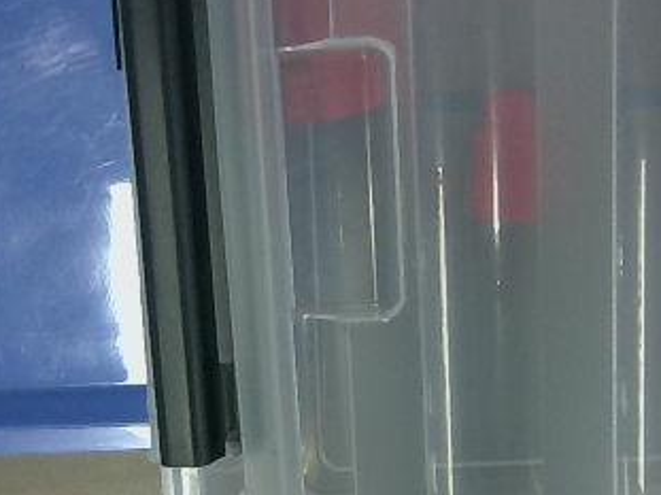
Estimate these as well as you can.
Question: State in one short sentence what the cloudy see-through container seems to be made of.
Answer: It seems to be made of translucent plastic.

Question: Report the depth value at the spot at 183,79. Report lengths in centimetres. Round it. Digits only.
Answer: 29

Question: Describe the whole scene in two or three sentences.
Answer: A cloudy, see-through container fills most of the view, with blurry red shapes visible through its wall. A long black bar runs down its left side. Beyond the bar is a shiny blue surface, with a tan surface below it.

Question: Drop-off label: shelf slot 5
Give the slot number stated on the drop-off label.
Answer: Slot 5

Question: State how much farther from the camera the spot at 30,449 is than the spot at 149,58. Report lengths in centimetres. Round it. Digits only.
Answer: 17

Question: Estimate the real-world distance between the spot at 200,262 and the spot at 134,128. Report lengths in centimetres. Round it. Digits only.
Answer: 4

Question: Is the handle located at 168,158 nearer to the camera than the spot at 100,139, or the other way round?
Answer: handle located at 168,158

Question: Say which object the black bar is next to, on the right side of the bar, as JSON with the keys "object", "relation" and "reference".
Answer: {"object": "black bar", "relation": "next to", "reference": "translucent container"}

